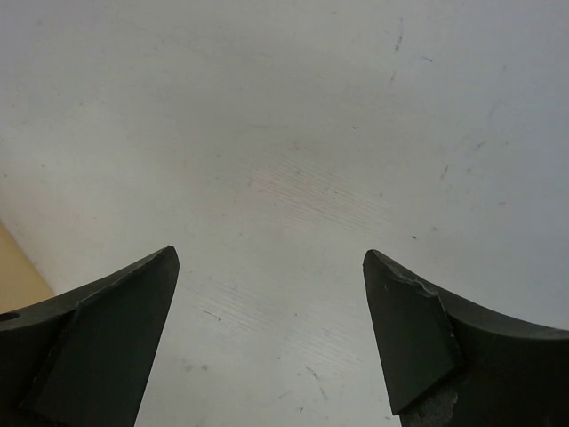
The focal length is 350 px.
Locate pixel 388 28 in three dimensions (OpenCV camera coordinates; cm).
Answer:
(10.0, -18.5, 33.5)

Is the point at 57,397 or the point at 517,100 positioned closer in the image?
the point at 57,397

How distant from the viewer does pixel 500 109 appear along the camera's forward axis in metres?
0.34

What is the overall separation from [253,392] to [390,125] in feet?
0.94

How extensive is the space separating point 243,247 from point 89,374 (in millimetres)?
248

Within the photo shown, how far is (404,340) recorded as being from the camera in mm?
101

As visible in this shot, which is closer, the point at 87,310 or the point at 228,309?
the point at 87,310

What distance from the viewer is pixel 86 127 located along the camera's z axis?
13.04 inches

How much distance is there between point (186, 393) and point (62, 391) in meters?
0.29

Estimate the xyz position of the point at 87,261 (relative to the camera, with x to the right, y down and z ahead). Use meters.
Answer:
(-0.188, 0.041, 0.330)

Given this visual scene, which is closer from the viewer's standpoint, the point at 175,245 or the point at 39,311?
the point at 39,311

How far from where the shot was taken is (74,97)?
33.2 centimetres

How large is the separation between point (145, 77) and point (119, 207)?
0.417 feet

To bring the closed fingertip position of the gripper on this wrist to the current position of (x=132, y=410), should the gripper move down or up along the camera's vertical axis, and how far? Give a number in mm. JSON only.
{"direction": "down", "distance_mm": 43}

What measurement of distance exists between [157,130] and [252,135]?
0.297ft

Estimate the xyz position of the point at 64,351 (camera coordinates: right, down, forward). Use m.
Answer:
(-0.047, 0.028, 0.074)

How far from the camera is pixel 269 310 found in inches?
13.02

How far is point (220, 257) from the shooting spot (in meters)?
0.33

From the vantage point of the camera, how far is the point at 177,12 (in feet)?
1.09

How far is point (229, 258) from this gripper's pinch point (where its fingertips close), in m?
0.19

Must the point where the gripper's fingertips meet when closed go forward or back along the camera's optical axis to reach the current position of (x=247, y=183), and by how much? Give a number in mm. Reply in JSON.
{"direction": "forward", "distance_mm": 182}

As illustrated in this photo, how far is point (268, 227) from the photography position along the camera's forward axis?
332 mm

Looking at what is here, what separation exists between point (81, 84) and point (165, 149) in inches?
4.10

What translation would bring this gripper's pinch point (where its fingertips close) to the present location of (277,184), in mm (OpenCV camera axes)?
(0, -49, 183)

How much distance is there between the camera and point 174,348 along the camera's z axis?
1.081 ft
